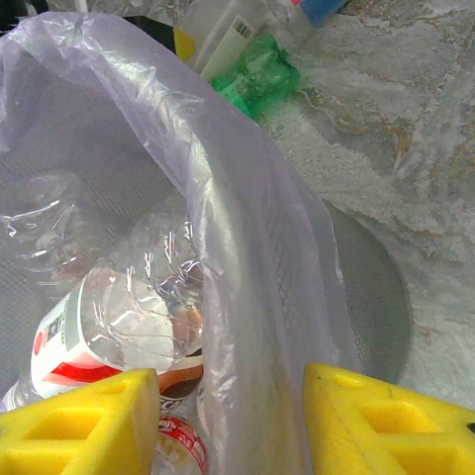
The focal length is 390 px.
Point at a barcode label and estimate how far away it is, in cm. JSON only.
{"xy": [241, 27], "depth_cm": 39.9}
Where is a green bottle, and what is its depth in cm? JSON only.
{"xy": [261, 78], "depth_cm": 36.5}
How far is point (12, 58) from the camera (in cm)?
14.7
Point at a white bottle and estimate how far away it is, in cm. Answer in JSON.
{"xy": [108, 336], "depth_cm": 18.1}
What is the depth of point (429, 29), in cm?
32.5
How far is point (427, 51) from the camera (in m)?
0.325
